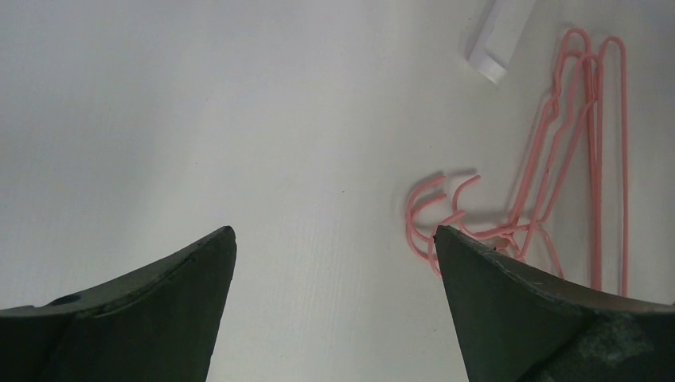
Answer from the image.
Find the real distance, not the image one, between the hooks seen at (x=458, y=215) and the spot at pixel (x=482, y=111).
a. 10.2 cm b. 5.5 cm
a
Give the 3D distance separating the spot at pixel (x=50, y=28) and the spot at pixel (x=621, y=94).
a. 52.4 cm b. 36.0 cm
a
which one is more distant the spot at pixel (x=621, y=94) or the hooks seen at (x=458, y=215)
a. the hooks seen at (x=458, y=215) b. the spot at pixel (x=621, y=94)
b
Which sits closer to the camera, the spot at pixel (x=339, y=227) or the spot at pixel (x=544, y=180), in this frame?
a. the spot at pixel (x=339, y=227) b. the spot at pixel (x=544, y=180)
a
